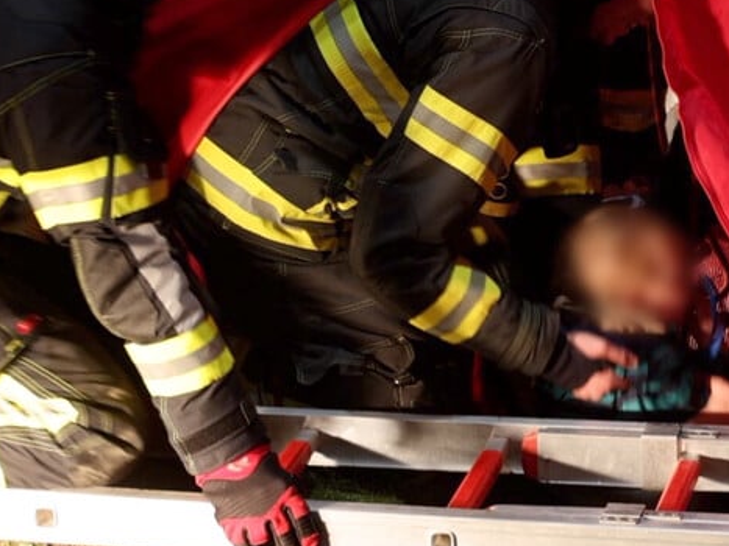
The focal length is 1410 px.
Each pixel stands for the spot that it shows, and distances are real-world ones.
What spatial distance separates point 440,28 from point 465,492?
88 centimetres

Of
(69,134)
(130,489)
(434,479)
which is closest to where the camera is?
(69,134)

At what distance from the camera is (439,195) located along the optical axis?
2.63 meters

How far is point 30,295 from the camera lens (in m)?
2.92

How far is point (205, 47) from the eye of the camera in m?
2.70

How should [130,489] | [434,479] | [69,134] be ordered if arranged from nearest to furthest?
[69,134] < [130,489] < [434,479]

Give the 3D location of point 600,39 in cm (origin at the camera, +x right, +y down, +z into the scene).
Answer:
(50, -49, 294)

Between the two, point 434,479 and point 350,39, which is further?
point 434,479

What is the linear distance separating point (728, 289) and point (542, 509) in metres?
0.84

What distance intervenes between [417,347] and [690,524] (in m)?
0.94

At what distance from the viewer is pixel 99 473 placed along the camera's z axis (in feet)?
9.51

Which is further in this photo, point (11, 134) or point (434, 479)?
point (434, 479)

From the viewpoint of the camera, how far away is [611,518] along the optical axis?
2.49 metres

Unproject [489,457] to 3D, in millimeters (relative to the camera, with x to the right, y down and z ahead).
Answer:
(250, 369, 2832)

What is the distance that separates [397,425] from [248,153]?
65cm

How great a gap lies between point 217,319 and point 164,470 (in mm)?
1016

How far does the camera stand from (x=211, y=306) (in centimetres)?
264

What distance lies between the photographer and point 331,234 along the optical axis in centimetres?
300

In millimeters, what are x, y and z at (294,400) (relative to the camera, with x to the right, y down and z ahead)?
(-166, 303, 3429)

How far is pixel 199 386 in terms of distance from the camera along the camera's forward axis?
2.59m

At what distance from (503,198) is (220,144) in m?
0.66

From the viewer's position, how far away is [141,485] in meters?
3.55
